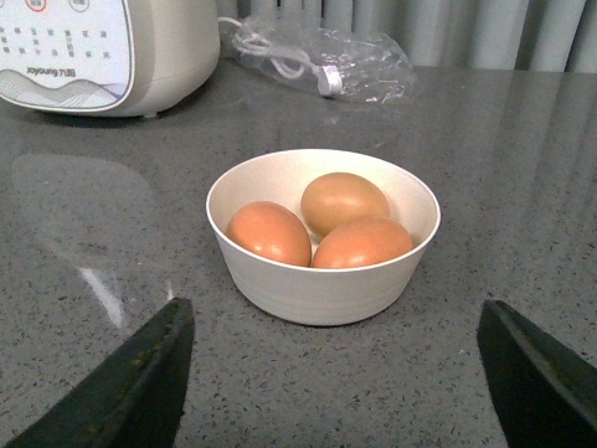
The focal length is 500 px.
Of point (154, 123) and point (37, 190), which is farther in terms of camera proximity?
point (154, 123)

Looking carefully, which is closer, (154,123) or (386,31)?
(154,123)

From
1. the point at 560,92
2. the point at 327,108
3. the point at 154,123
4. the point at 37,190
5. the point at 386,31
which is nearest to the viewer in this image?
the point at 37,190

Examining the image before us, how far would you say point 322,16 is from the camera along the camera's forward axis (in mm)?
626

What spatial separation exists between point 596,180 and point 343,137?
20.3 centimetres

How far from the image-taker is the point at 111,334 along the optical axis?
233 millimetres

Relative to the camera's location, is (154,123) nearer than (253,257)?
No

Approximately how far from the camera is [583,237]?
0.313 metres

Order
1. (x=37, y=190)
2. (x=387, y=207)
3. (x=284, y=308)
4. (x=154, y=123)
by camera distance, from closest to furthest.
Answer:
(x=284, y=308), (x=387, y=207), (x=37, y=190), (x=154, y=123)

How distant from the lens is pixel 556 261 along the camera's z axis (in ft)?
0.955

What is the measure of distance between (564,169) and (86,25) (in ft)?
1.295

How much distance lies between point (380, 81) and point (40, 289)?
38.2cm

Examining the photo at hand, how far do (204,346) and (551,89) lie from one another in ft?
1.717

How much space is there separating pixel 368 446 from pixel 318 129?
313mm

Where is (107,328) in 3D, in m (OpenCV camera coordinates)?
(-0.092, 0.050, 0.236)

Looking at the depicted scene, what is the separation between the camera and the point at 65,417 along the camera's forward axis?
67 millimetres

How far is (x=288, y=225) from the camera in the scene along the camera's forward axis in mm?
244

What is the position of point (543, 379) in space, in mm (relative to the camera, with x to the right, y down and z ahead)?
(38, 24, 79)

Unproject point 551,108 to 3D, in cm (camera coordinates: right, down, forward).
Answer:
(26.5, -12.1, 51.6)

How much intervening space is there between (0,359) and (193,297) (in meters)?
0.090

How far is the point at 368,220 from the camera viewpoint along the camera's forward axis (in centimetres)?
24.4

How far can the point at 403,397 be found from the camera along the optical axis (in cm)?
20.9

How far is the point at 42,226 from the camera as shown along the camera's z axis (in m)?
0.307
